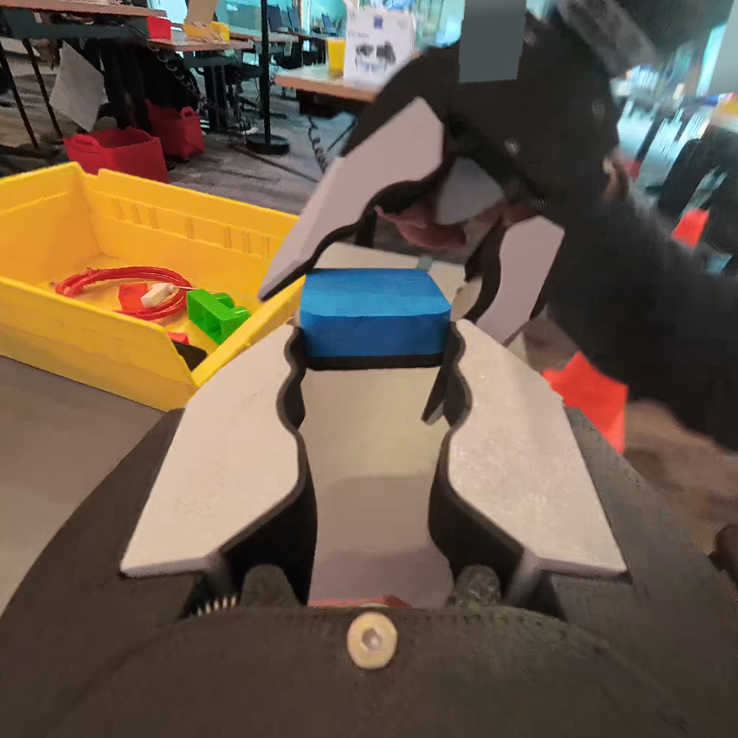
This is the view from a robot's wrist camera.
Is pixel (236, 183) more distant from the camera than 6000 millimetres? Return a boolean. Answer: false
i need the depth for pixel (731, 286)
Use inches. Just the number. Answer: 12.0
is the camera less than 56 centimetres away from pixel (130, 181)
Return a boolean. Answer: true
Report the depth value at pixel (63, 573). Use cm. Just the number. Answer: 6.1
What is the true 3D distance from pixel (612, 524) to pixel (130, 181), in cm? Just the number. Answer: 52.8
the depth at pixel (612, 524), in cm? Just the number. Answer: 6.6
